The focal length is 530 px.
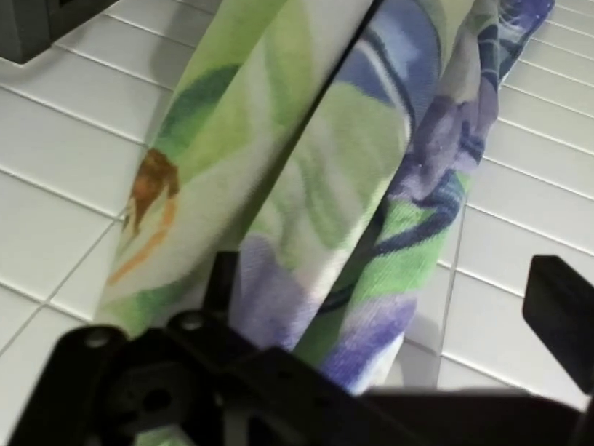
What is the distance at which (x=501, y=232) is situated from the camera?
41.9cm

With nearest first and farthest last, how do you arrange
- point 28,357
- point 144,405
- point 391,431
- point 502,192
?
1. point 391,431
2. point 144,405
3. point 28,357
4. point 502,192

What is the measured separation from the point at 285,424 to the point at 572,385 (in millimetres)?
319

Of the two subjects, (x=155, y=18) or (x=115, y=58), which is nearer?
(x=115, y=58)

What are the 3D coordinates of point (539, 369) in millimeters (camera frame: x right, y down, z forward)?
(153, 93, 341)

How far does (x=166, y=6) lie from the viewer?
0.526 m

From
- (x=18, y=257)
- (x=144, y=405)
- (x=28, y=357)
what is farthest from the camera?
(x=18, y=257)

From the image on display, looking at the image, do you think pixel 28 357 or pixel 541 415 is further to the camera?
pixel 28 357

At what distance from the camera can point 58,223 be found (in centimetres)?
33.7

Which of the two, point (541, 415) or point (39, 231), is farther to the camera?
point (39, 231)

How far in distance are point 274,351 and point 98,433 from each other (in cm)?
3.2

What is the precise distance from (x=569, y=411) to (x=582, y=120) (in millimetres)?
554

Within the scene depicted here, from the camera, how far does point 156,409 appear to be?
0.115 m

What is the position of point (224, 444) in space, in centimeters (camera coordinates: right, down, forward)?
(-1.4, 4.2, 10.1)

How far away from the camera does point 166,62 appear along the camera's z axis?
46.6 cm

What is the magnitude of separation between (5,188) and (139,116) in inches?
4.55

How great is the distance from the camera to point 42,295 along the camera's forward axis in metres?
0.302

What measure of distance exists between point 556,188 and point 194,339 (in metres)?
0.445

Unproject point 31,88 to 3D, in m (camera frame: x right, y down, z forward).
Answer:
(-0.208, -0.105, 0.413)

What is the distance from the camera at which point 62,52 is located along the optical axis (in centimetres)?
44.9

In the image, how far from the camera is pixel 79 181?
0.363 m

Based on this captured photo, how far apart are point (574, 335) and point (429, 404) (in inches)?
2.51

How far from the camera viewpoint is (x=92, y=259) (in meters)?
0.325
